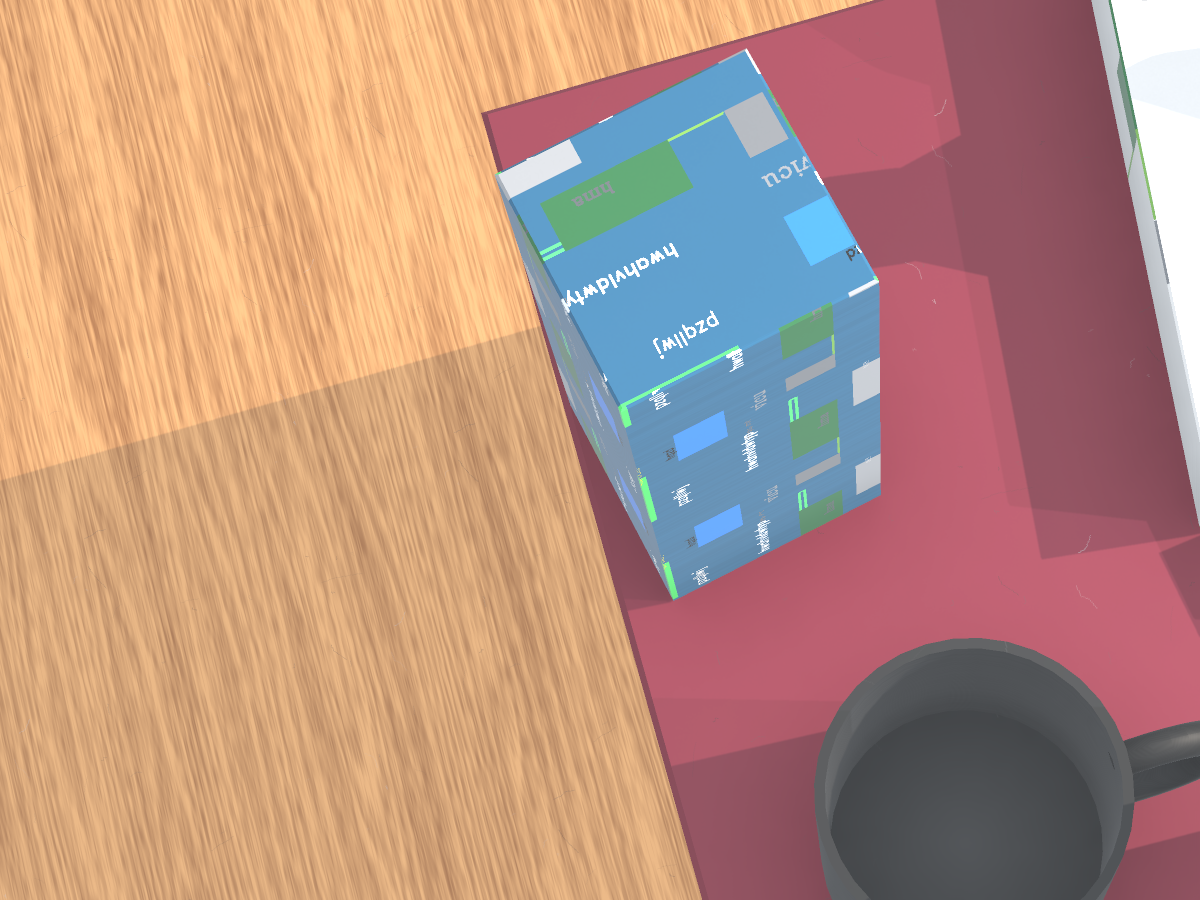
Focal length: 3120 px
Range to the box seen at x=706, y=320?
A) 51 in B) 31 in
B) 31 in
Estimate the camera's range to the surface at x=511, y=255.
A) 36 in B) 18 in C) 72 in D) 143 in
C) 72 in
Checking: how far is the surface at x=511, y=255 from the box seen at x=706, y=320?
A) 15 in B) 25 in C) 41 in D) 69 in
C) 41 in
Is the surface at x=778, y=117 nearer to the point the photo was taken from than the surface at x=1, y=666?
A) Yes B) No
A) Yes
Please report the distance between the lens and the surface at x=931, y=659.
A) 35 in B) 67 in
A) 35 in
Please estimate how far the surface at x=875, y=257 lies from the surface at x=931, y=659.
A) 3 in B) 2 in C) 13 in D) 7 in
D) 7 in
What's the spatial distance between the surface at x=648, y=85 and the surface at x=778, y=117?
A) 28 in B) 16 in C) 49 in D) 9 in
D) 9 in
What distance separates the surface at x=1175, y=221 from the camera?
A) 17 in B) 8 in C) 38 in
C) 38 in
